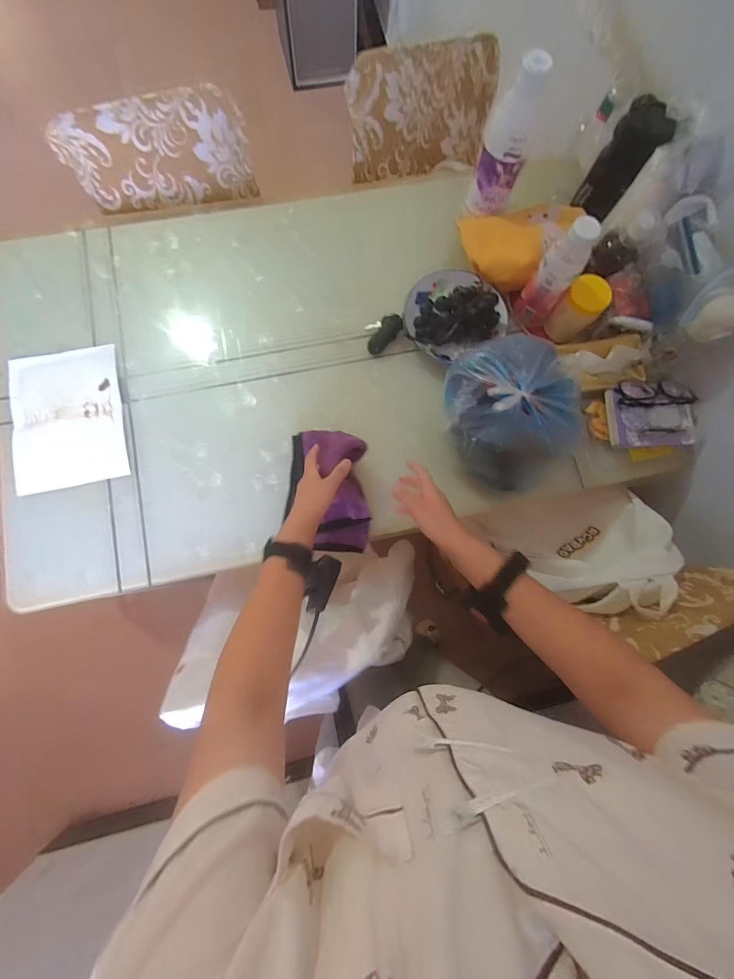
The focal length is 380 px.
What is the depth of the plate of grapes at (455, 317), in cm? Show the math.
Edge pixels: (408, 336), (493, 289)
True size ≈ 17.9 cm
Size in pixels = √((493 − 408)² + (336 − 289)²) = 97 px
Distance = focal length × true size / size in pixels = 380 × 17.9 / 97 = 70.1 cm
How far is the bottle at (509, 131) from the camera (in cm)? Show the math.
Edge pixels: (534, 48), (484, 214)
True size ≈ 29.2 cm
Size in pixels = √((534 − 484)² + (214 − 48)²) = 173 px
Distance = focal length × true size / size in pixels = 380 × 29.2 / 173 = 64.1 cm
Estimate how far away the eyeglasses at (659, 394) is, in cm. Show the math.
Edge pixels: (615, 394), (693, 393)
True size ≈ 13.6 cm
Size in pixels = √((693 − 615)² + (394 − 393)²) = 78 px
Distance = focal length × true size / size in pixels = 380 × 13.6 / 78 = 66.3 cm
